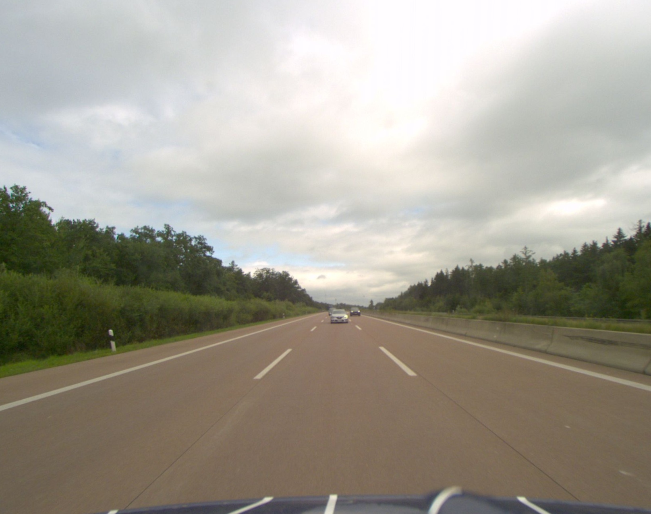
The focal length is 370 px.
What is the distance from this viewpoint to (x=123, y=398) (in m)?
7.13

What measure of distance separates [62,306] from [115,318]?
2569 millimetres

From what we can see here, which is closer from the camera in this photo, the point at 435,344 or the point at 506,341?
the point at 506,341

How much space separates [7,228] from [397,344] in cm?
4678

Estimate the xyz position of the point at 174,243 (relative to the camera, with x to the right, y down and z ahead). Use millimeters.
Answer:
(-30415, -2233, 76109)

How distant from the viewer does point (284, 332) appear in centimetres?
2555

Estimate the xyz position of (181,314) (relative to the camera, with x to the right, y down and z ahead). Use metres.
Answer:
(-11.28, 4.64, 28.70)

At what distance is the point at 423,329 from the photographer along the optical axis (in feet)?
79.4

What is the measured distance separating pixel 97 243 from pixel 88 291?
129ft

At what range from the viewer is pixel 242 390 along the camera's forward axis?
743 cm

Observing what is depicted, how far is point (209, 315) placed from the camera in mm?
34464

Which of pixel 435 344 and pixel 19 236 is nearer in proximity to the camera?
pixel 435 344

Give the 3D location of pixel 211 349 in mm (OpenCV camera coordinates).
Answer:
(-4994, 4107, 15829)

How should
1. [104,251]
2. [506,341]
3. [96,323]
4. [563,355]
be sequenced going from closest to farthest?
[563,355], [506,341], [96,323], [104,251]

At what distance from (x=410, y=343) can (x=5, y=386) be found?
13.3 meters

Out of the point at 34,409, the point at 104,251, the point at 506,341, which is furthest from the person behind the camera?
the point at 104,251

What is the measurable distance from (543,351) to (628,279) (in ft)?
162

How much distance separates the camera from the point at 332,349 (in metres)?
14.1

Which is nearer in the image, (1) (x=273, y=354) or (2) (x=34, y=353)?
(1) (x=273, y=354)

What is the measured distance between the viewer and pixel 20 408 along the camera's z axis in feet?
21.5

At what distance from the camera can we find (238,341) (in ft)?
62.8

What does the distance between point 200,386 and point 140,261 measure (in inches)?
2148

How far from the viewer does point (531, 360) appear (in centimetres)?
1012
